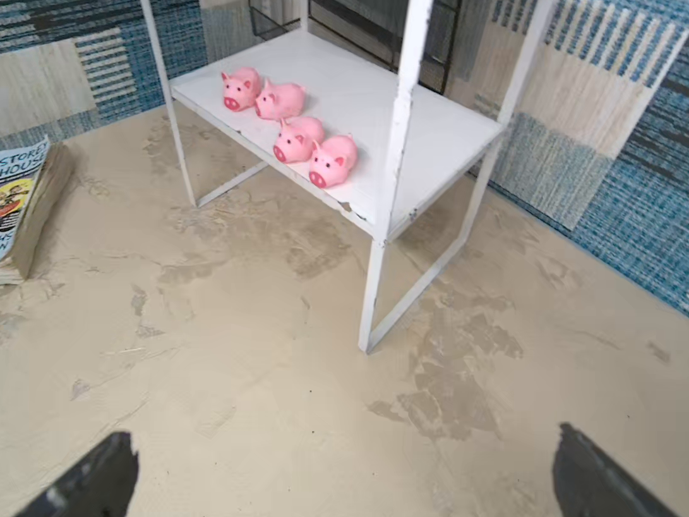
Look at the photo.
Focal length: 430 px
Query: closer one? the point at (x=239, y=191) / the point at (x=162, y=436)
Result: point at (x=162, y=436)
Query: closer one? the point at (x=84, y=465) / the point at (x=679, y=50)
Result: point at (x=84, y=465)
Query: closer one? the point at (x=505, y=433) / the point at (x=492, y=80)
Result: point at (x=505, y=433)
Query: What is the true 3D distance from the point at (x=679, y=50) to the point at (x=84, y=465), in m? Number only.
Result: 0.550
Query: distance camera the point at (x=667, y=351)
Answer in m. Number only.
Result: 0.465
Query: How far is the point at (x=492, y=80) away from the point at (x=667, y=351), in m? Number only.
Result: 0.366
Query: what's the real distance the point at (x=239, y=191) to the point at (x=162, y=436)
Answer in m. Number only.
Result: 0.299
